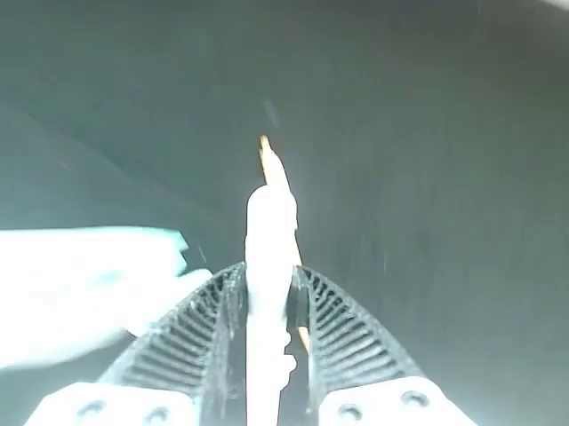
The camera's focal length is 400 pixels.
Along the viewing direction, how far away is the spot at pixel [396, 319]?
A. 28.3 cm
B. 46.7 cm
A.
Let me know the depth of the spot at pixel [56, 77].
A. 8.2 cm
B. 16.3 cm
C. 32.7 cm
C.
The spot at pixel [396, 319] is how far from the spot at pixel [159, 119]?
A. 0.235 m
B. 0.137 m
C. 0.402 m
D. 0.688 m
A.
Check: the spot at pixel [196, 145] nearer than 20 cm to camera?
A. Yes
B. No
B.
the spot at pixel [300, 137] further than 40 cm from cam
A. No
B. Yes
A.
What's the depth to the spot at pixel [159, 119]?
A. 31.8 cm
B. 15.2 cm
A.
